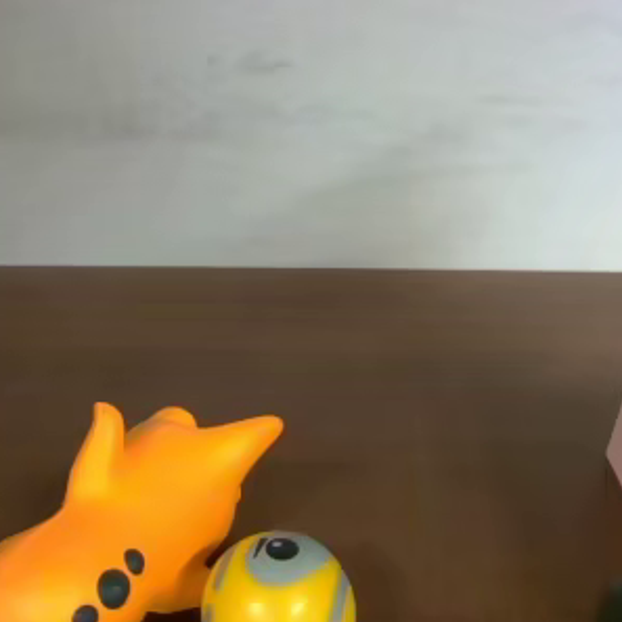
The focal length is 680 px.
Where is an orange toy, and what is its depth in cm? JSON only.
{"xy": [103, 566], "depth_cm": 24.4}
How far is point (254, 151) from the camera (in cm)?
56.5
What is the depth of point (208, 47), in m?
0.52
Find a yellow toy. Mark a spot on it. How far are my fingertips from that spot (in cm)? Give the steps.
Where the fingertips would meet: at (268, 619), depth ≈ 9.5 cm
Yellow toy: at (277, 606), depth ≈ 23.9 cm
Ahead = object depth - fingertip depth = 23.9 - 9.5 = 14.4 cm
Right of the fingertips ≈ 0.2 cm
Down from the fingertips ≈ 4.7 cm
Distance = sqrt(ahead^2 + right^2 + down^2) = sqrt(14.4^2 + 0.2^2 + 4.7^2) = 15.1 cm
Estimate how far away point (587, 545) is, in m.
0.33
